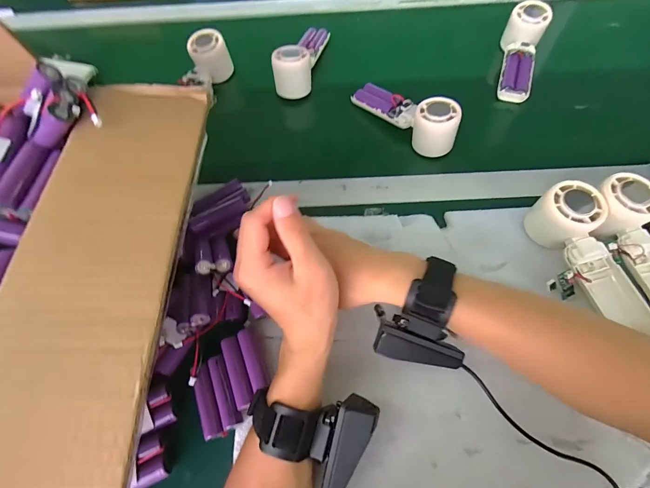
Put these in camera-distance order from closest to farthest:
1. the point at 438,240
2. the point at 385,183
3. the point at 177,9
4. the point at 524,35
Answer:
the point at 438,240 < the point at 385,183 < the point at 524,35 < the point at 177,9

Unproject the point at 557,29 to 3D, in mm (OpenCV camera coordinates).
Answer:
(451, -417, 650)

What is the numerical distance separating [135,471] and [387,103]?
49.9 cm

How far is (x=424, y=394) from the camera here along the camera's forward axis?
0.309m

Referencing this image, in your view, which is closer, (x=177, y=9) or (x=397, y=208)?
(x=397, y=208)

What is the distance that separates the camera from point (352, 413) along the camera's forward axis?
25.4 cm

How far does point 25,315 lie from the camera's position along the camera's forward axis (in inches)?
7.95

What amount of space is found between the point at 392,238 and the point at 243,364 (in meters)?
0.208

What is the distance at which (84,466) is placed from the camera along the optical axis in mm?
169

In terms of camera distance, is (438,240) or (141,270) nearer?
(141,270)

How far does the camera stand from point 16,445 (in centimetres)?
17.3

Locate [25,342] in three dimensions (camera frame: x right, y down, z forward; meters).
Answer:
(-0.176, 0.058, 0.197)

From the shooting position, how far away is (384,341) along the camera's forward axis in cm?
28.4

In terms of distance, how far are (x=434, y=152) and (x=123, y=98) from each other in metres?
0.354

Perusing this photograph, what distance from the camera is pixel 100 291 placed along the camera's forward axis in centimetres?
21.1

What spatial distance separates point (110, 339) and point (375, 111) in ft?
1.393

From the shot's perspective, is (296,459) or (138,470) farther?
(138,470)

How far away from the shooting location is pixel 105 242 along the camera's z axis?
22.3 cm

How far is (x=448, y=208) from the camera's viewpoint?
0.407 meters

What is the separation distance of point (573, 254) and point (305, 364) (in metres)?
0.287

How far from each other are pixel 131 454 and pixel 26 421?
0.061 m

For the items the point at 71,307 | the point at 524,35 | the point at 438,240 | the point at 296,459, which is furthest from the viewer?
the point at 524,35

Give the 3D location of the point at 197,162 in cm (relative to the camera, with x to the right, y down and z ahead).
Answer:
(-10.0, -6.4, 26.3)
